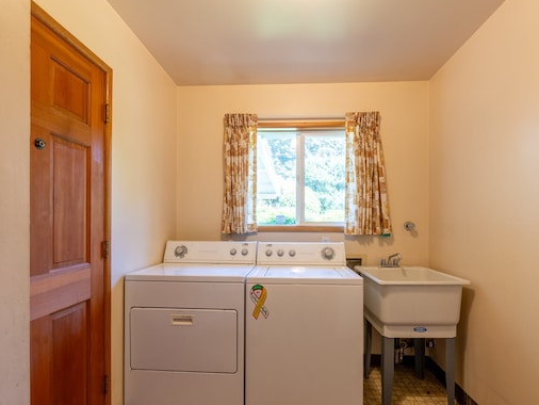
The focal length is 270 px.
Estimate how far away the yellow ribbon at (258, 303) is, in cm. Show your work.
Edge pixels: (254, 284), (257, 319)
True size ≈ 19.7 cm
Size in the image = √((257 - 254)² + (319 - 284)²) = 35 px
Depth = focal length · true size / size in the image = 270 · 19.7 / 35 = 152.0 cm
